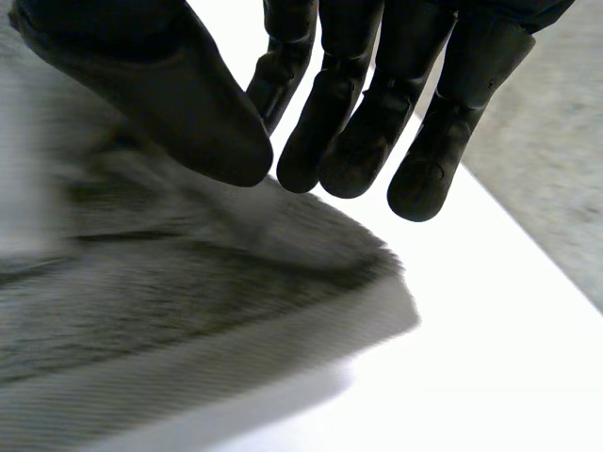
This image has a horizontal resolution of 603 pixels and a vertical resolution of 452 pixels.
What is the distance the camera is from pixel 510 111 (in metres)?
0.531

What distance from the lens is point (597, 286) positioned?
474 millimetres

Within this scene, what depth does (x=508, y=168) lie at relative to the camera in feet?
1.766

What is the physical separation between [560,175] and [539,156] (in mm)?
37

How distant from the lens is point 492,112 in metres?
0.547

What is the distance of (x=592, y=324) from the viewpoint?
42.1 cm

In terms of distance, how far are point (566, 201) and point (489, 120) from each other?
0.513ft

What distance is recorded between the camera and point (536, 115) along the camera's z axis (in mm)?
508

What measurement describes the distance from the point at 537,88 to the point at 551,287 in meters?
0.273

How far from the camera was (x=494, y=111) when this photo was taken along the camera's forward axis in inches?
21.51

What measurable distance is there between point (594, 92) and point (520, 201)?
0.522ft

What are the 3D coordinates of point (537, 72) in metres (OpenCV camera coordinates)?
(0.328, -0.207, 0.504)

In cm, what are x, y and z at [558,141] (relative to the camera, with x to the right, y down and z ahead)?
(34.9, -10.9, 49.3)

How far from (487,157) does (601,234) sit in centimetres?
17.6

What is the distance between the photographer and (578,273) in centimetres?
48.7

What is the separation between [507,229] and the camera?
0.481m

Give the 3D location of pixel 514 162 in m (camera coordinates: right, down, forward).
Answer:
(0.313, -0.087, 0.532)

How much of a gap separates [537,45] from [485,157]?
0.161 m
